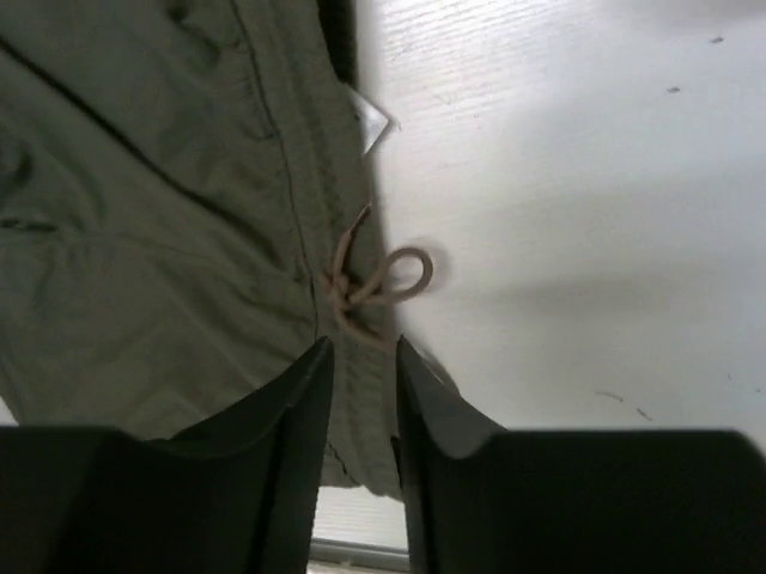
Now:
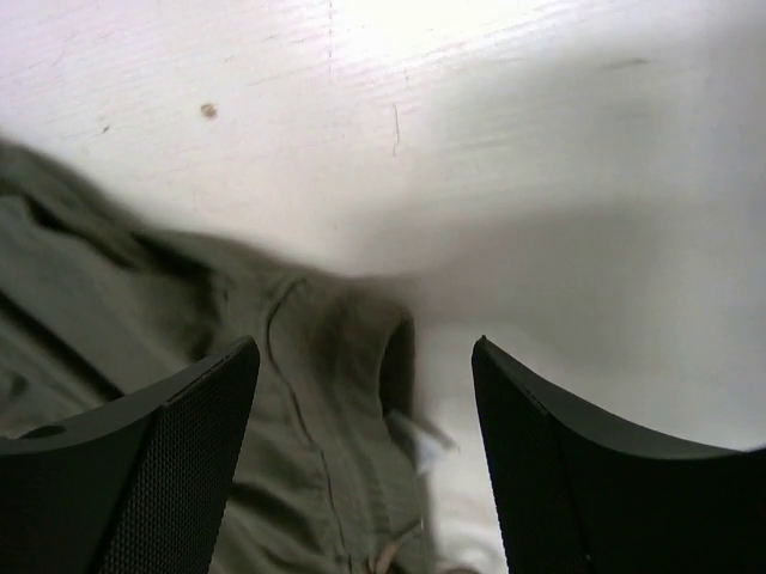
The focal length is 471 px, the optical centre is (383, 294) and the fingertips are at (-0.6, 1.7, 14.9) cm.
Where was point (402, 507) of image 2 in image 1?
[351, 181]
